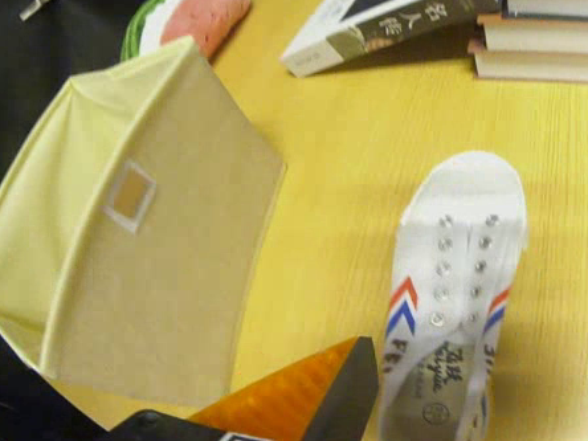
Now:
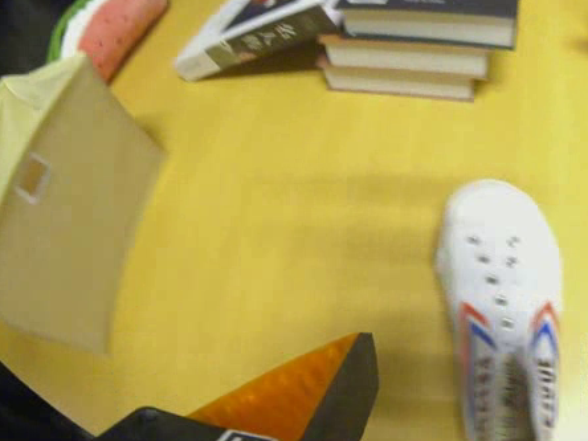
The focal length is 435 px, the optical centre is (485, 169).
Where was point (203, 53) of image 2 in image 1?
[323, 42]
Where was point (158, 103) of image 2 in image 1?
[265, 105]
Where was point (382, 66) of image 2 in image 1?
[544, 50]
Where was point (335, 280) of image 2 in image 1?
[533, 283]
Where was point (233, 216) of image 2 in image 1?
[388, 219]
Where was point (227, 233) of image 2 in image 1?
[382, 239]
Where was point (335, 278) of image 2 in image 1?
[533, 281]
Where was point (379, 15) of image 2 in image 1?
out of view
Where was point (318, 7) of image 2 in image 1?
out of view
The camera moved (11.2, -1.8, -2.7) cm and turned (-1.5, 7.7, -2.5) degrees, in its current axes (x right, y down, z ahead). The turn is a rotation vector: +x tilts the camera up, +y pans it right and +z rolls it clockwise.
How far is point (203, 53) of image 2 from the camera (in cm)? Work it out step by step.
Match in image 1: (323, 42)
Lens distortion: too large to triangulate
Depth by eye ≈ 43.1 cm
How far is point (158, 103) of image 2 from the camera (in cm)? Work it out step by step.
Match in image 1: (265, 105)
Lens distortion: too large to triangulate
Depth by eye ≈ 45.9 cm
